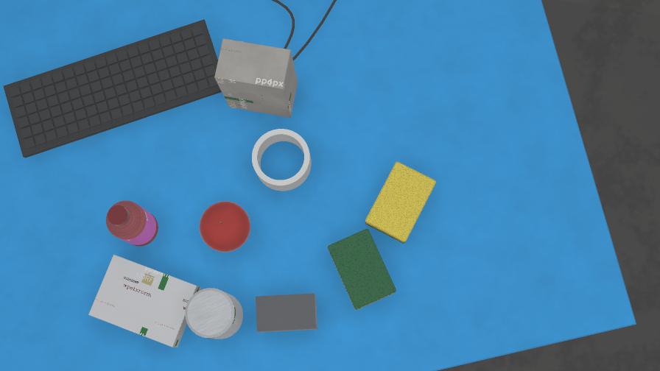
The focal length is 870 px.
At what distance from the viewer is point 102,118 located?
144.9cm

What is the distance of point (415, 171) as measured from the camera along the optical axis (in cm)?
140.9

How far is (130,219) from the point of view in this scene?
130.9cm

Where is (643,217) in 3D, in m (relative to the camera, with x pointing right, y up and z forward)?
(0.751, -0.077, 2.080)

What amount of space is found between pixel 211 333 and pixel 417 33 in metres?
0.609

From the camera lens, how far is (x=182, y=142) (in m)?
1.455

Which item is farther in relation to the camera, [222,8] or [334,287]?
[222,8]

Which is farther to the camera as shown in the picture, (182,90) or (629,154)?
(629,154)

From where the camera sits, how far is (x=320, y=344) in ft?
4.543

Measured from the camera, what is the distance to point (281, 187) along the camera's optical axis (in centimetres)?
140.2

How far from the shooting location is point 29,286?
1.416 metres

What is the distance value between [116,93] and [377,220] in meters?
0.487

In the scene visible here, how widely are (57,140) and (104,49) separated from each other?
0.585 ft

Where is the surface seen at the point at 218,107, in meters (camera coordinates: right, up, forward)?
(-0.188, 0.132, 1.464)

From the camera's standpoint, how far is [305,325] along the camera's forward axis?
1.341m

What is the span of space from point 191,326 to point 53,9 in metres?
0.622

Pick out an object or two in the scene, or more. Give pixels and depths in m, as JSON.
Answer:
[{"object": "sponge", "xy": [400, 202], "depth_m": 1.400}, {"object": "box", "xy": [257, 77], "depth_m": 1.302}]

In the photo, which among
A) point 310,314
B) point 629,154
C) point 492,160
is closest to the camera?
point 310,314
